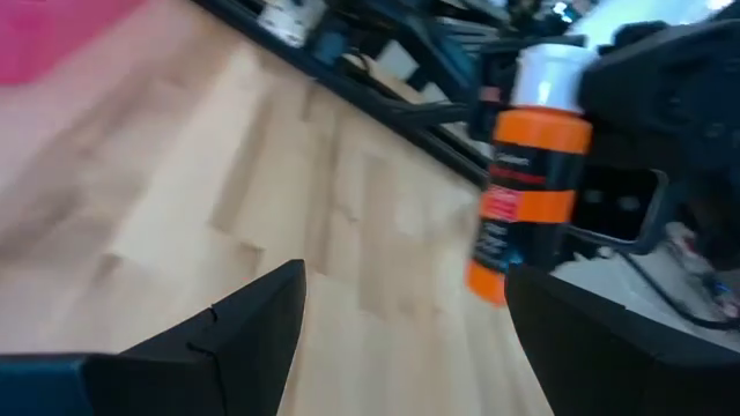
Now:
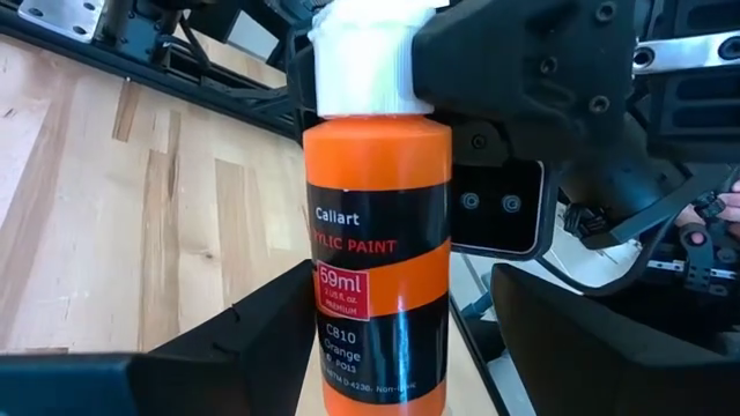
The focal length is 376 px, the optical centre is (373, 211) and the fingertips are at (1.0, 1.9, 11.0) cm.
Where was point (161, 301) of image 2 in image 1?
[317, 242]
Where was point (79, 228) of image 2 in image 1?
[274, 178]
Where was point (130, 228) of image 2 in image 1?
[304, 184]
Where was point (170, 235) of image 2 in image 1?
[328, 197]
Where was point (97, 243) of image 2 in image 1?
[284, 188]
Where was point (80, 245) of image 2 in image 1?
[274, 187]
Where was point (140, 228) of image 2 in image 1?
[310, 186]
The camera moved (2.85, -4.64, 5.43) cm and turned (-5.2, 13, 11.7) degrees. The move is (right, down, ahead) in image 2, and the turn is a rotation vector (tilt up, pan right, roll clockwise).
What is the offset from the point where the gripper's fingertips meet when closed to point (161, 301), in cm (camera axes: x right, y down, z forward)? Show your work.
In image 1: (317, 242)
Lens distortion: small
With the camera's turn undone = (317, 242) rotated by (5.2, -13, -11.7) degrees = (231, 229)
Disparity in y = 229 - 301 = -72 px
Pixels from centre = 229 - 211 = 18 px
Depth = (focal length * move down - pixels from centre * move ahead) / disparity = (376 * (-4.64) - 18 * 5.43) / (-72) = (-1744.64 - 97.74) / (-72) = -1842.38 / (-72) = 25.6 cm
Right of the camera ≈ -14.6 cm
Down from the camera ≈ 6.2 cm
Offset = (right, down, depth) - fingertips = (-14.6, 6.2, 25.6) - (1.0, 1.9, 11.0) = (-15.6, 4.3, 14.6) cm
Between the fingers? no
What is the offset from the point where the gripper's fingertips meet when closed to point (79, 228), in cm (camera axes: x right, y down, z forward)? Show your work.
In image 1: (274, 178)
Lens distortion: small
With the camera's turn undone = (274, 178) rotated by (5.2, -13, -11.7) degrees = (165, 171)
Disparity in x = 165 - 79 = 86 px
Pixels from centre = 165 - 373 = -208 px
Depth = (focal length * move right - pixels from centre * move ahead) / disparity = (376 * 2.85 - (-208) * 5.43) / 86 = (1071.6 - (-1129.44)) / 86 = 2201.04 / 86 = 25.6 cm
Right of the camera ≈ -20.3 cm
Down from the camera ≈ 1.2 cm
Offset = (right, down, depth) - fingertips = (-20.3, 1.2, 25.6) - (1.0, 1.9, 11.0) = (-21.3, -0.7, 14.6) cm
Between the fingers? no
